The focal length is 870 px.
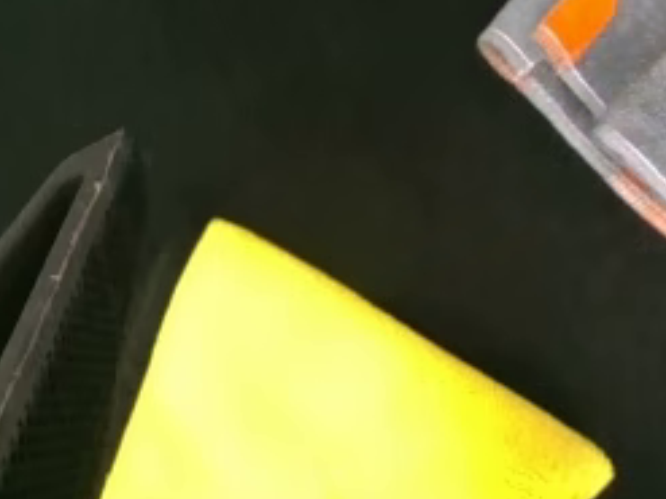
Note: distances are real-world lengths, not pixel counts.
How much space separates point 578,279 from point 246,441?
0.404 feet

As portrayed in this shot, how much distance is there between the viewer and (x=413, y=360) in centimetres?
25.5

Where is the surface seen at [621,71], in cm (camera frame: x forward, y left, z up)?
(30.7, -10.3, 6.3)

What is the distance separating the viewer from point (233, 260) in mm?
267

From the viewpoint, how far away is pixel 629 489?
0.892 feet

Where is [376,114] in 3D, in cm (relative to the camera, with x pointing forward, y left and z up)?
(31.1, -1.6, 4.8)

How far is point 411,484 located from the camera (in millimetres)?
241

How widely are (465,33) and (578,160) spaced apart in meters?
0.063

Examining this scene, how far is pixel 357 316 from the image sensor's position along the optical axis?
261 millimetres

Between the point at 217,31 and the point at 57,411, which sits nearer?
the point at 57,411

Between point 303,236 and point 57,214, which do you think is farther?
point 303,236

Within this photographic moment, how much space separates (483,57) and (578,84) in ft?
0.115

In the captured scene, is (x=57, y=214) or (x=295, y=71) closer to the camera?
(x=57, y=214)

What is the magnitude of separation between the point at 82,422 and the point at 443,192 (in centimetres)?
21.8

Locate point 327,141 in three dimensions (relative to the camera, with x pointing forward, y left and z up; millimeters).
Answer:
(309, 2, 38)

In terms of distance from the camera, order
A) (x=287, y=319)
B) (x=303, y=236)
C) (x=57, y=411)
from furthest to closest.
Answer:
(x=303, y=236), (x=287, y=319), (x=57, y=411)

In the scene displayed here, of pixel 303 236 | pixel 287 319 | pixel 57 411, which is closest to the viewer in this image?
pixel 57 411

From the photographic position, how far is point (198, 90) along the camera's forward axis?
317 millimetres

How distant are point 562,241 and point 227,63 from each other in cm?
13.6

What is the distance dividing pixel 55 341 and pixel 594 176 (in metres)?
0.242

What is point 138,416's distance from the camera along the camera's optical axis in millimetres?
252

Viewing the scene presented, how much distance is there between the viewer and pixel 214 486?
0.247 m

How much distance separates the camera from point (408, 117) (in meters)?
0.310
